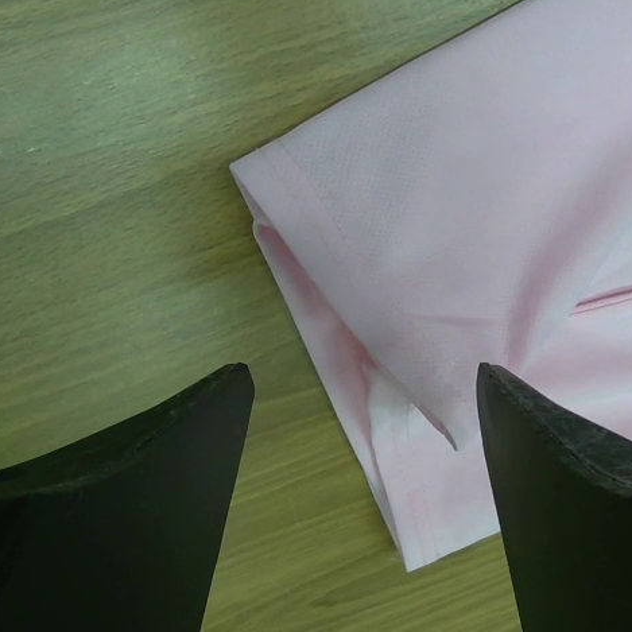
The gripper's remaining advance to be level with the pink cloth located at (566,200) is 7.1 cm.
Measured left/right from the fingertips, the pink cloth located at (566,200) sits 7.3 cm right.
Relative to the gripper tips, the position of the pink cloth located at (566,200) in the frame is higher.
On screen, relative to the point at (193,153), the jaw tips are lower.
